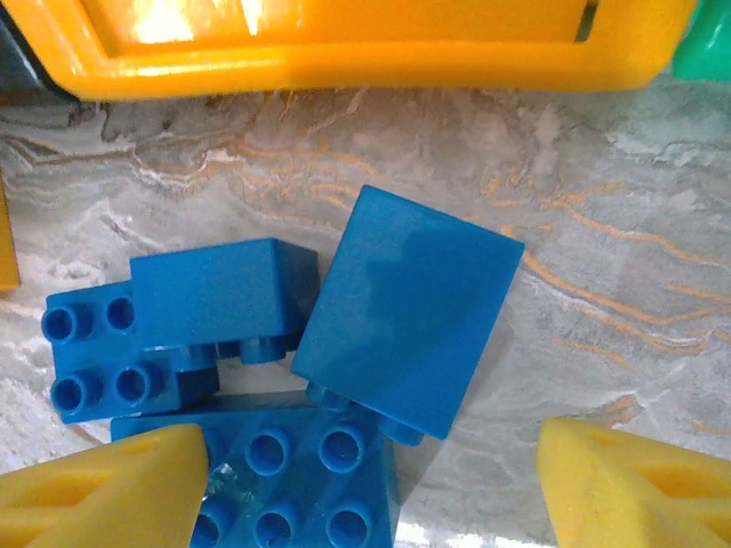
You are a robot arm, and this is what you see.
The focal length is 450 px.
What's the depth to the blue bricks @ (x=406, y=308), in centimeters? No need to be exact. 8
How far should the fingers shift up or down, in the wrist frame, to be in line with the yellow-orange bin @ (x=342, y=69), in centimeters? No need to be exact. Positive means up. 7
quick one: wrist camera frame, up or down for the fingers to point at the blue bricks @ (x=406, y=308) up
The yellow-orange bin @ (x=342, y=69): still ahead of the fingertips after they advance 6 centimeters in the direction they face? no
